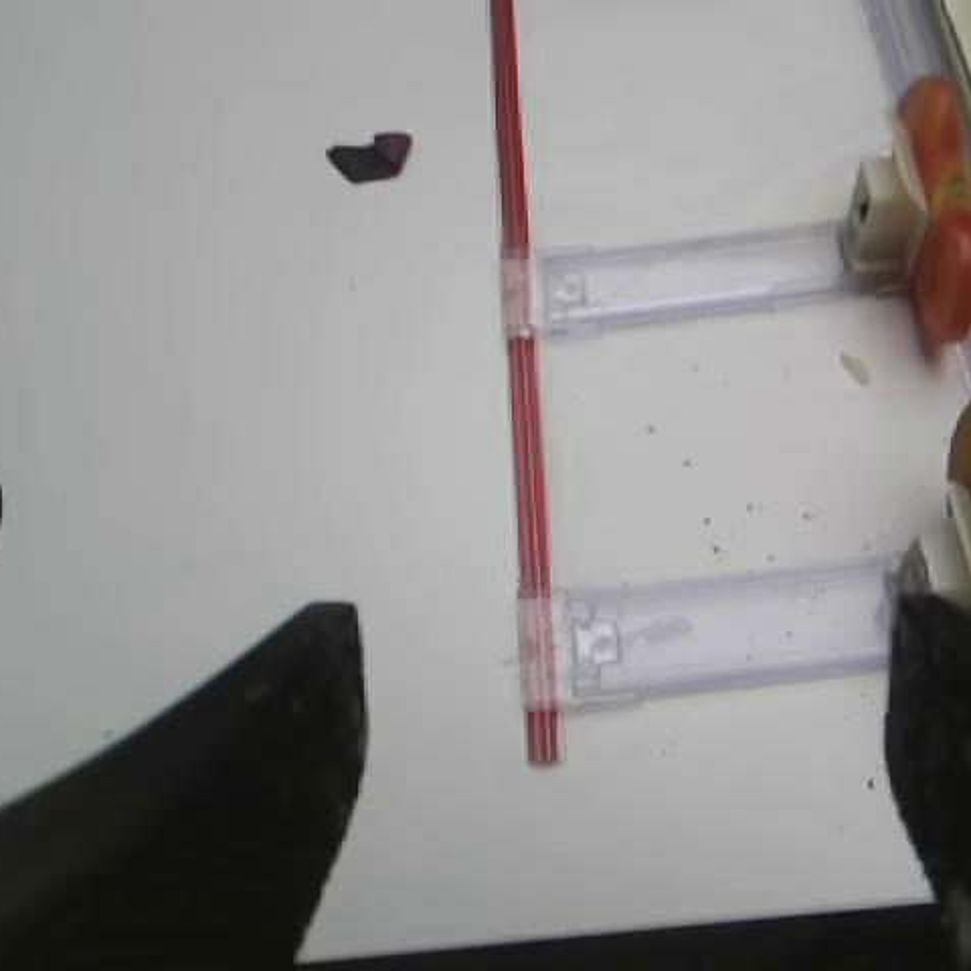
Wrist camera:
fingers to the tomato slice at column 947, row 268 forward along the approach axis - 21.9 cm.
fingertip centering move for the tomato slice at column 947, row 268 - Right 10.8 cm; up 0.4 cm.
